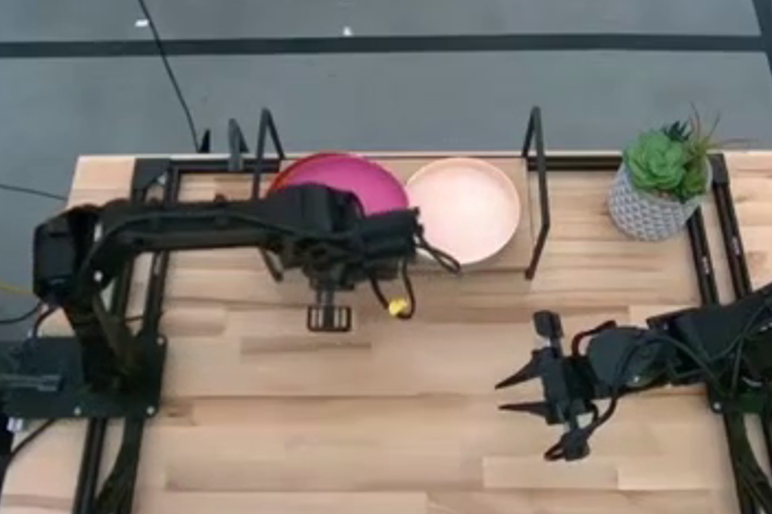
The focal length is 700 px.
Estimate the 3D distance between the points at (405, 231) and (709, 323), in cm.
35.0
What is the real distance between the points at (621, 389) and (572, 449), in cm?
8.9
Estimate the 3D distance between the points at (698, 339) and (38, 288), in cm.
68.8
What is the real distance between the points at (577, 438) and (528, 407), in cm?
7.3
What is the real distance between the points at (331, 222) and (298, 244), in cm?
4.1
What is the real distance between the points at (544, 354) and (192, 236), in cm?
43.5
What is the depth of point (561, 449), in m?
0.821
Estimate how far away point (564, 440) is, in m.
0.822
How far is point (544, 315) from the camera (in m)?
0.857
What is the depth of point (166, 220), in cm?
67.8
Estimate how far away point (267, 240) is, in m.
0.704
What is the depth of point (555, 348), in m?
0.870
